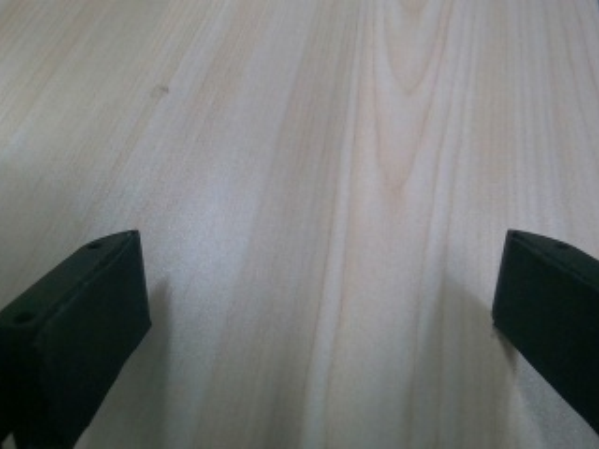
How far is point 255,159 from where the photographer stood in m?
0.12

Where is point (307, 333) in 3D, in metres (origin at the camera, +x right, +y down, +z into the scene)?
(0.002, 0.026, 0.097)

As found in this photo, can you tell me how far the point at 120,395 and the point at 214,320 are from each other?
0.03m

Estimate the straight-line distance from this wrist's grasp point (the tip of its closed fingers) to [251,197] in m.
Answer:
0.02

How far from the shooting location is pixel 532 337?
0.08 metres

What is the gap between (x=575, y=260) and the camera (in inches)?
2.95

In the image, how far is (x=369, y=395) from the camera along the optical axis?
0.301ft

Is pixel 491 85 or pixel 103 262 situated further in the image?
pixel 491 85

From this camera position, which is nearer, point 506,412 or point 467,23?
point 506,412

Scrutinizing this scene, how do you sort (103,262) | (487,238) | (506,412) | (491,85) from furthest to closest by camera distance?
(491,85), (487,238), (506,412), (103,262)

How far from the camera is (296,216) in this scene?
4.44 inches

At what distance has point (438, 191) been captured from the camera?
0.12m

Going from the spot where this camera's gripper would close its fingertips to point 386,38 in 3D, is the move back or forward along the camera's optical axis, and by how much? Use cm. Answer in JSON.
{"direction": "forward", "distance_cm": 3.7}

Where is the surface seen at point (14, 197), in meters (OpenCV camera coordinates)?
(-0.082, -0.008, 0.111)

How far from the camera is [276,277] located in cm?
10.4

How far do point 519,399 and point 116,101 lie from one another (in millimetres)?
140

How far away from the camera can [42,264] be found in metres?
0.10

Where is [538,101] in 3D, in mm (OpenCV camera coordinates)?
(79, -41, 138)

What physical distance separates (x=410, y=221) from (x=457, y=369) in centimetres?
3.9

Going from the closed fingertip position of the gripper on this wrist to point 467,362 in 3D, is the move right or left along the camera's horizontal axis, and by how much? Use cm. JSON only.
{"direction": "right", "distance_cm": 3.4}

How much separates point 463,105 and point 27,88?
0.15 metres

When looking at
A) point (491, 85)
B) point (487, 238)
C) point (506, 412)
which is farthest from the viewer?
point (491, 85)

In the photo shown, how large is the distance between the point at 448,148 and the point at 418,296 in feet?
0.16

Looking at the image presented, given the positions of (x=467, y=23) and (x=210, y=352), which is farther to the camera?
(x=467, y=23)

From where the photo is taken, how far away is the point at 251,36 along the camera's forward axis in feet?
0.48

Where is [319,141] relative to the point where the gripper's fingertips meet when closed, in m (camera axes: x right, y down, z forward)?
(0.001, -0.032, 0.013)

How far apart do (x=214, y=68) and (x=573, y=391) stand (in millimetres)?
132
